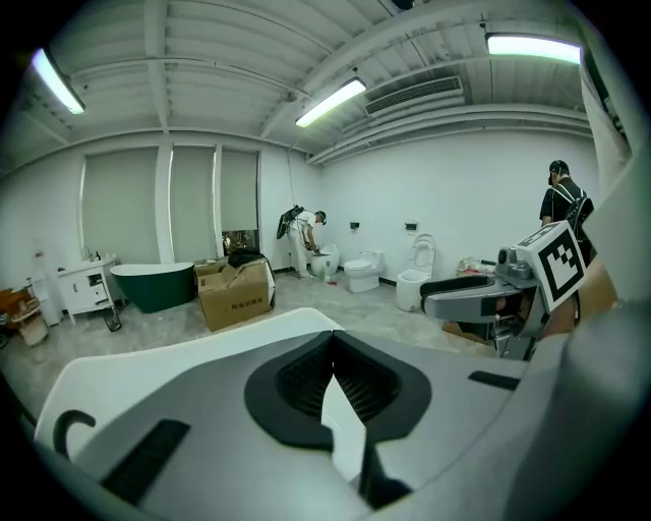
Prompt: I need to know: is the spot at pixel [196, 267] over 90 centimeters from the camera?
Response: Yep.

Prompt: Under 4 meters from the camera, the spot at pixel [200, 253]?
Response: Yep.

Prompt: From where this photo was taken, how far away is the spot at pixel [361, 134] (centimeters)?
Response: About 196.9 centimeters.

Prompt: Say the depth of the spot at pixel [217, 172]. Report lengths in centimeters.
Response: About 202.9 centimeters.

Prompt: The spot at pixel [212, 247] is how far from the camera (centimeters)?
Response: About 228.8 centimeters.

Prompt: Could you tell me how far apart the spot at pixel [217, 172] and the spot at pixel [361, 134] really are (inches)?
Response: About 95.0 inches.

